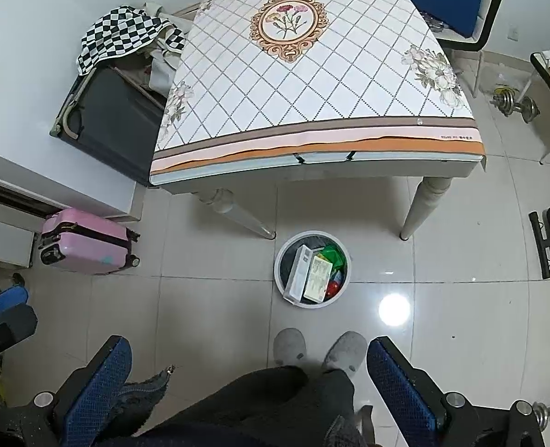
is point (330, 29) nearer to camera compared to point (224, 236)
Yes

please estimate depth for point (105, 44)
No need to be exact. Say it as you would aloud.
Ninety-six centimetres

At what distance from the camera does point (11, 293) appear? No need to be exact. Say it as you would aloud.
Fifteen centimetres

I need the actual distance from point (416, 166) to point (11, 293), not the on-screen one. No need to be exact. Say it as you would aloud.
Fifty-eight centimetres

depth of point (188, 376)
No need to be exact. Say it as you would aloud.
One hundred twelve centimetres

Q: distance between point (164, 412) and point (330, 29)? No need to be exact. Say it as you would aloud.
One hundred sixty-four centimetres

